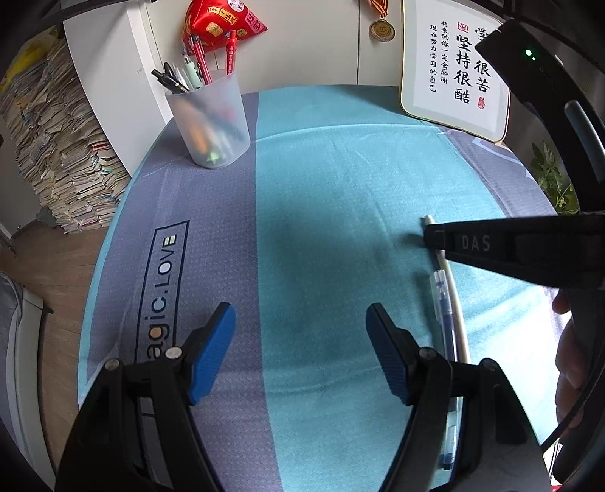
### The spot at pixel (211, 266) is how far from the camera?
That's 168 millimetres.

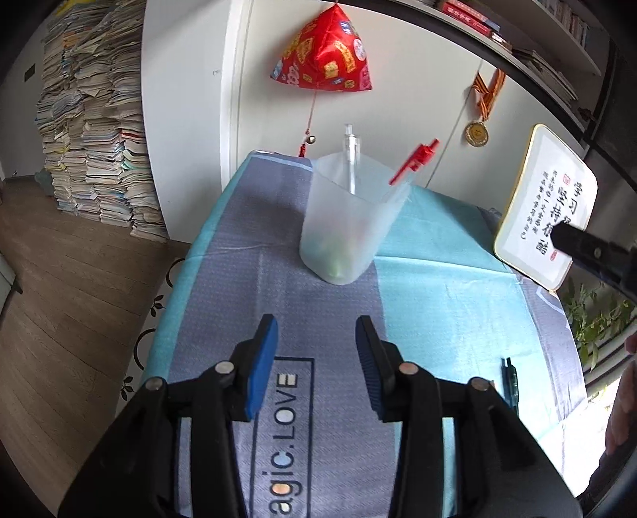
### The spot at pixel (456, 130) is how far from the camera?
That's 477 millimetres.

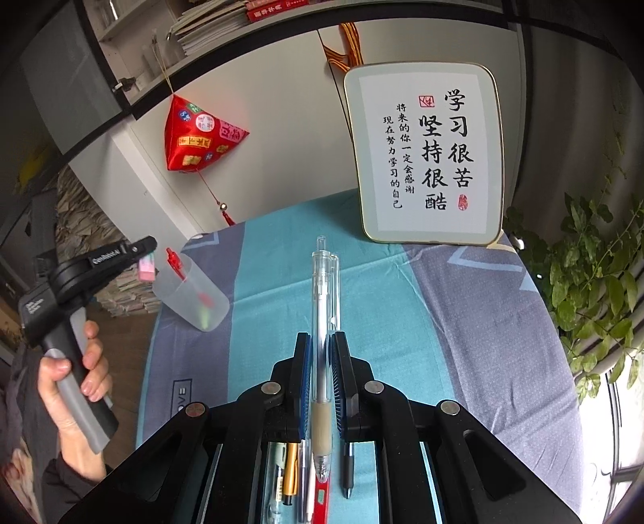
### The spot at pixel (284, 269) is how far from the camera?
That's 363 millimetres.

